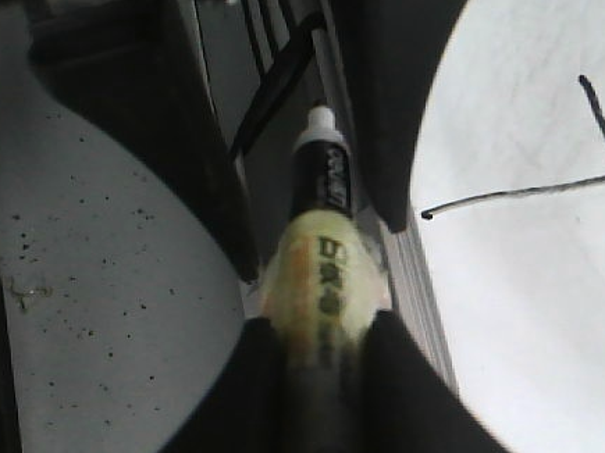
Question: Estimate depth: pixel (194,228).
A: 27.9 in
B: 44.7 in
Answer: B

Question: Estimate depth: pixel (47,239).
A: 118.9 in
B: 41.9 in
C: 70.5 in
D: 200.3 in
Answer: B

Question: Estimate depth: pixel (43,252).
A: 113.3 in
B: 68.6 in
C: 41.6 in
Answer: C

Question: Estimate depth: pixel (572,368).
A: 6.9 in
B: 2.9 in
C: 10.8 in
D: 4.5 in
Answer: C

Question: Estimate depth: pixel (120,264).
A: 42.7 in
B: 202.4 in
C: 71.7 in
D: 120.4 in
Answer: A

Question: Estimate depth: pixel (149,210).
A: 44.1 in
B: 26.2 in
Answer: A

